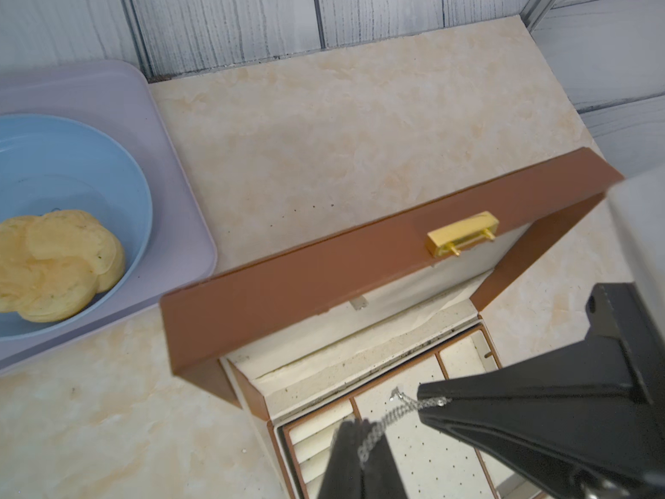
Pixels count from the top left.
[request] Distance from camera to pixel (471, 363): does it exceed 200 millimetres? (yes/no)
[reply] yes
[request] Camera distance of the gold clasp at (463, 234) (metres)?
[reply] 0.114 metres
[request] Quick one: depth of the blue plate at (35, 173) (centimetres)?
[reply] 29.7 centimetres
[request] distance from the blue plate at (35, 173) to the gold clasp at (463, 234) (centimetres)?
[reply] 38.6 centimetres
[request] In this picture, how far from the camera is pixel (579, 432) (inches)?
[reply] 3.2 inches
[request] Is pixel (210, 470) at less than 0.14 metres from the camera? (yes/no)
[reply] no
